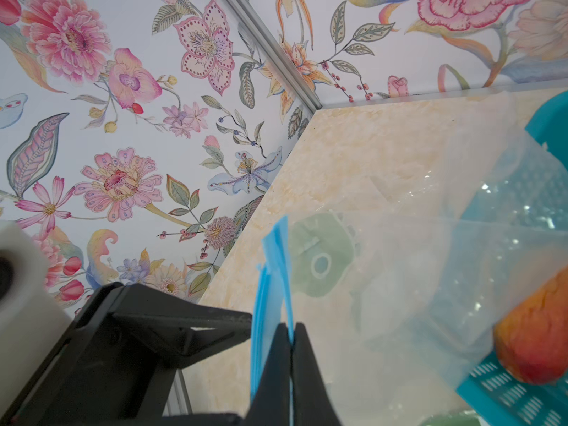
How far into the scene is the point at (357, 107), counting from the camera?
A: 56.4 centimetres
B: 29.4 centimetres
A: 56.4 centimetres
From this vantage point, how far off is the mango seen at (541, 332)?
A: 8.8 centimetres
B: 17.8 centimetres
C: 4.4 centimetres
B: 17.8 centimetres
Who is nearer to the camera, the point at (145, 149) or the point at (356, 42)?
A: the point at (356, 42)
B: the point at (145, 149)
A: the point at (356, 42)
